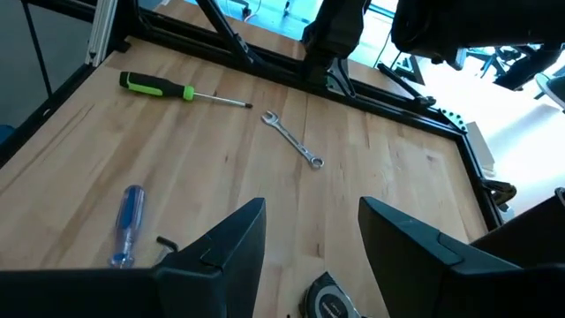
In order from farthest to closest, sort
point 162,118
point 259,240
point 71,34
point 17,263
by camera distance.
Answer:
point 71,34 → point 162,118 → point 17,263 → point 259,240

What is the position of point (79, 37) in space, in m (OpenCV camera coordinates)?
(-0.376, -0.221, 0.512)

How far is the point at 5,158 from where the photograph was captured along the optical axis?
1.101ft

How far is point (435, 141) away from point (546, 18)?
0.451 metres

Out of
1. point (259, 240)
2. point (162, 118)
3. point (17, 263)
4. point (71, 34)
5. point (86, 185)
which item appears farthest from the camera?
point (71, 34)

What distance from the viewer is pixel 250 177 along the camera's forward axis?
0.425 m

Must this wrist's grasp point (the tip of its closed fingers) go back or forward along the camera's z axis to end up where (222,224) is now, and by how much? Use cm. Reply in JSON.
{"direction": "back", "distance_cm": 2.8}

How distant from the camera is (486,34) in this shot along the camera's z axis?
0.229 meters

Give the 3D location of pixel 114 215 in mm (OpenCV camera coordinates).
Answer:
(-205, 66, 335)

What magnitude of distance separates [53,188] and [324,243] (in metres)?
0.342

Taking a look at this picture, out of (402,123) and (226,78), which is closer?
(226,78)

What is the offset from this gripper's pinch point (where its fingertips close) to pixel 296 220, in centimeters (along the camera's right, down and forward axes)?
(0.1, 6.7, 29.6)

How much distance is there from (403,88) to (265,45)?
0.356 m

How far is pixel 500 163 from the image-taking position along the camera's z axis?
2.561 ft

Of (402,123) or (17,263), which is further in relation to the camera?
(402,123)

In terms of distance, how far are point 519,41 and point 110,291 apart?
292 millimetres

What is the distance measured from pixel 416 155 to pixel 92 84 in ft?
1.932

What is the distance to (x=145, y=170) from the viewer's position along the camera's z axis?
38.1cm

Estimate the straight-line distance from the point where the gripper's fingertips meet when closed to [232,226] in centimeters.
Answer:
4.0

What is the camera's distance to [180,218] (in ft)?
1.172

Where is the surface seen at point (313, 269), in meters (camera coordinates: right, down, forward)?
(0.033, 0.142, 0.369)

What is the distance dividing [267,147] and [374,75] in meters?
0.401

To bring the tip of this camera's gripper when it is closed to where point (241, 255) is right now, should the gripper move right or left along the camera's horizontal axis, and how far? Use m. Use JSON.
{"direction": "left", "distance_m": 0.022}

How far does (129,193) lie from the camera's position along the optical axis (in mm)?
336

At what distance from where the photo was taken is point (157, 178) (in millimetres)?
379

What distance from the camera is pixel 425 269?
64mm

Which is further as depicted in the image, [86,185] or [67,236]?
[86,185]
